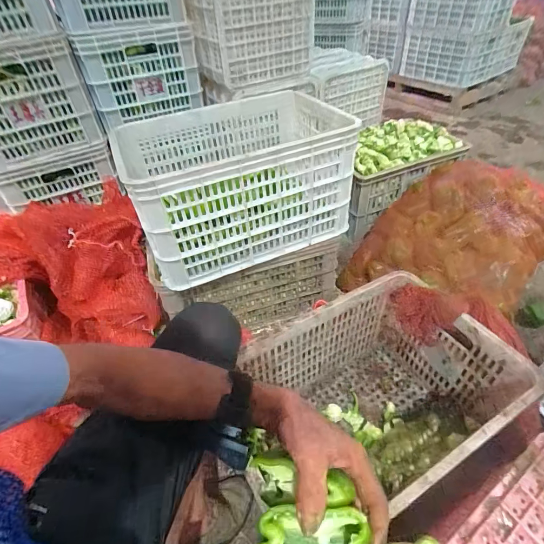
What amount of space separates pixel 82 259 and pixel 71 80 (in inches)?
18.35

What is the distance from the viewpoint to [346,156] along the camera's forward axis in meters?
0.758

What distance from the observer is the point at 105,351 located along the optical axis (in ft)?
1.232

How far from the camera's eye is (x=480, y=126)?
1.279 meters

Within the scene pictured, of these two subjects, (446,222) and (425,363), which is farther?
(446,222)

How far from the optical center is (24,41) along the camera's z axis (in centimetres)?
77.4

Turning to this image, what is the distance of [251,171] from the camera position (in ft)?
2.225

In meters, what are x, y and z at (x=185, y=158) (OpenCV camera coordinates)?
(-0.248, -0.324, 0.958)

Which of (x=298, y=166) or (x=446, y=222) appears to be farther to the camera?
(x=446, y=222)

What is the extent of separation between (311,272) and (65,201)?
78.2 centimetres

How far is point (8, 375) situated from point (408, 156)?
3.886ft

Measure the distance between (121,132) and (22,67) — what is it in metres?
0.259

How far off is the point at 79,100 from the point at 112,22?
210mm

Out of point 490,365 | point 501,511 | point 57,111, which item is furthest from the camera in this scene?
point 57,111

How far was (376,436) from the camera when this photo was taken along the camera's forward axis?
756 mm

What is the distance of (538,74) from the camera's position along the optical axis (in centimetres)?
114.0

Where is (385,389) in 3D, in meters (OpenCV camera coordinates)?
(0.292, 0.303, 0.862)

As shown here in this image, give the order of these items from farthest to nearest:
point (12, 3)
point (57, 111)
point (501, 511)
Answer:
point (57, 111)
point (12, 3)
point (501, 511)

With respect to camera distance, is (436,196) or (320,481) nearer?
(320,481)

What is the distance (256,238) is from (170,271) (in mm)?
213

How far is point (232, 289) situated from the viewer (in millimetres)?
903

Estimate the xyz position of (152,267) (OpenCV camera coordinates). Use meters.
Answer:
(-0.314, -0.012, 0.877)

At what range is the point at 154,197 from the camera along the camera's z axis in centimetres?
62.1
